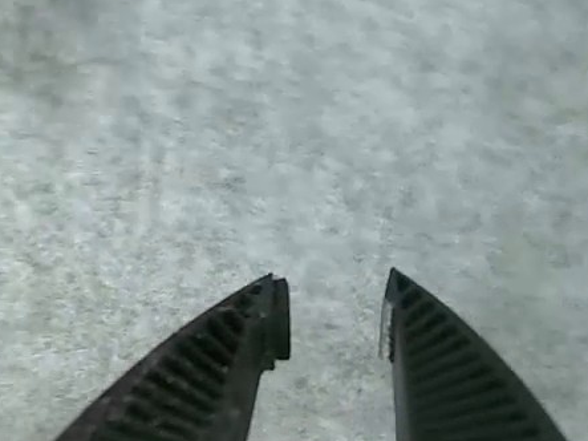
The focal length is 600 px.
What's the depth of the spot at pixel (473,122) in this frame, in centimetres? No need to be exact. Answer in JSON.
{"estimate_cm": 19}
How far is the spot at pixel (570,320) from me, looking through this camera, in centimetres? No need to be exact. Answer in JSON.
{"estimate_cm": 23}
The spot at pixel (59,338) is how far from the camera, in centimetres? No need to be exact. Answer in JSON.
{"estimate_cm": 23}
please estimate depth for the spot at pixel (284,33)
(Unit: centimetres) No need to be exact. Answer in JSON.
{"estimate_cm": 18}
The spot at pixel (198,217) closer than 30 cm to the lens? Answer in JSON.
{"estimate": true}
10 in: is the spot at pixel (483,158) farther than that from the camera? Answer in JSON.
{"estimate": false}
